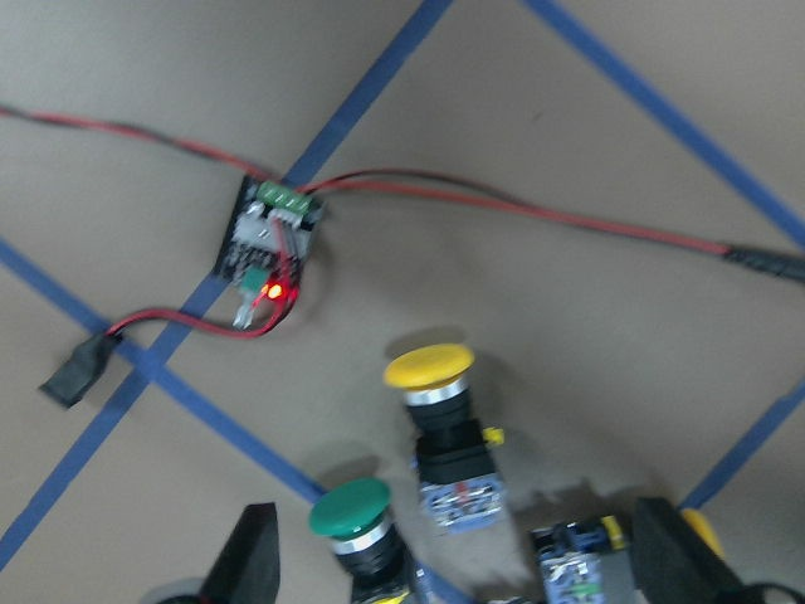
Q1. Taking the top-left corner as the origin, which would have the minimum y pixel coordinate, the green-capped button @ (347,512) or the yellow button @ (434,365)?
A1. The yellow button.

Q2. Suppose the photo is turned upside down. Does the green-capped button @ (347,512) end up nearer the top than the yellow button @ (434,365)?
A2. Yes.

